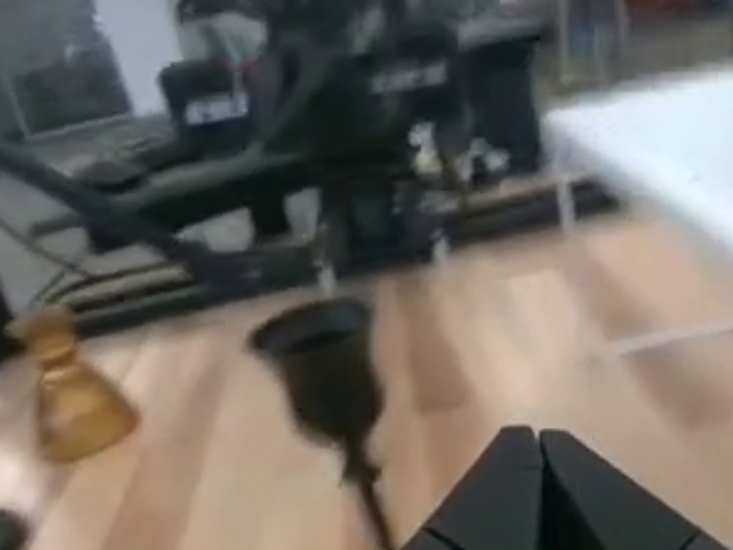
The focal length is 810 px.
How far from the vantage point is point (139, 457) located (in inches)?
20.43

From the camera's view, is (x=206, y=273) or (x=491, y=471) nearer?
(x=491, y=471)

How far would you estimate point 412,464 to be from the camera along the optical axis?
42.7 cm

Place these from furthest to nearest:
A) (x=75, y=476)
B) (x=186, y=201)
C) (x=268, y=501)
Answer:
1. (x=186, y=201)
2. (x=75, y=476)
3. (x=268, y=501)

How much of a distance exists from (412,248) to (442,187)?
0.09 meters

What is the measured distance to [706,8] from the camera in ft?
12.54

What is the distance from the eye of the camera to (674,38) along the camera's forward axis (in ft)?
12.55

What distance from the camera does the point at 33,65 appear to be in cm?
413.6

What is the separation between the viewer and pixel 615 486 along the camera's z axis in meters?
0.08

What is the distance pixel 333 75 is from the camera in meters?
0.48

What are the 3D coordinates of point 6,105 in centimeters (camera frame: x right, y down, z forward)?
(-172.8, -81.3, 418.3)

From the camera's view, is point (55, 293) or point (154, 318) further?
point (55, 293)

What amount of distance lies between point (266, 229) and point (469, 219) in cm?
40.7

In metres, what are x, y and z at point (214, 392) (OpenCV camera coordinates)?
(-0.105, 0.084, 0.579)

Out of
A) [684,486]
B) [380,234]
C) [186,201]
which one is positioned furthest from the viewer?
[186,201]

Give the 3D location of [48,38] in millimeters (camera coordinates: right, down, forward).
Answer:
(-1491, -1114, 4090)

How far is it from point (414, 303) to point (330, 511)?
0.26 m

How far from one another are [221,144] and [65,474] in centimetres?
23.1

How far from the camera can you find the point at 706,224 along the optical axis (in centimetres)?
22.9

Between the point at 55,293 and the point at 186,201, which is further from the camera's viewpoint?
the point at 186,201

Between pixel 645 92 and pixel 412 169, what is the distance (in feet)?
1.09

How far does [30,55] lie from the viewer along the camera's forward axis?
4113mm

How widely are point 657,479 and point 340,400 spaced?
0.23 metres
